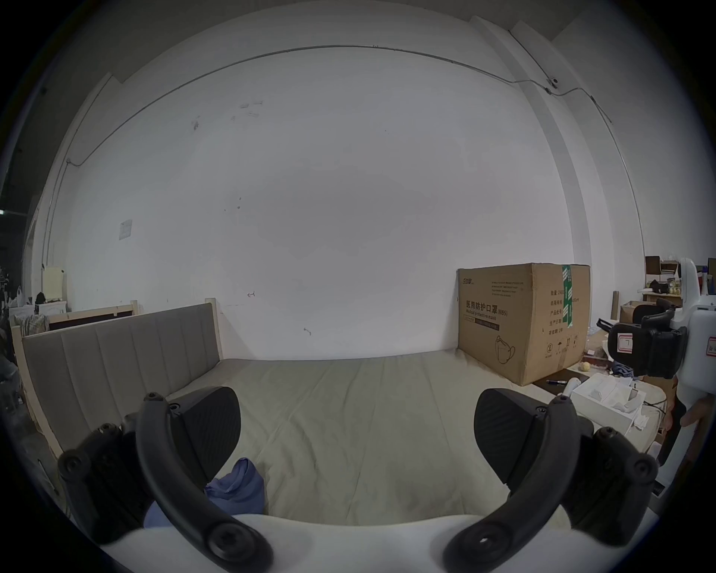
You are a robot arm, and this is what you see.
- How far is the surface at (x=456, y=234) from the surface at (x=523, y=167)?
A. 0.630 m B. 0.991 m C. 1.558 m
- B
- What distance separates the surface at (x=456, y=234) from the camera?
A. 2.475 m B. 1.741 m C. 1.225 m D. 0.862 m
- C
- At what distance from the camera does the surface at (x=214, y=332) appear?
A. 2.236 m B. 1.084 m C. 0.255 m D. 0.525 m
- B
- Report the point-to-point distance between the surface at (x=298, y=132) and the surface at (x=421, y=305).
A. 1.399 m B. 0.849 m C. 2.304 m D. 3.795 m
- A
- Could you work out the distance between the surface at (x=317, y=275) and the surface at (x=214, y=332)?
A. 0.525 m B. 0.738 m C. 1.037 m
- B
- What's the z-distance of the surface at (x=317, y=275) from the camera?
A. 0.543 m B. 1.189 m
- B
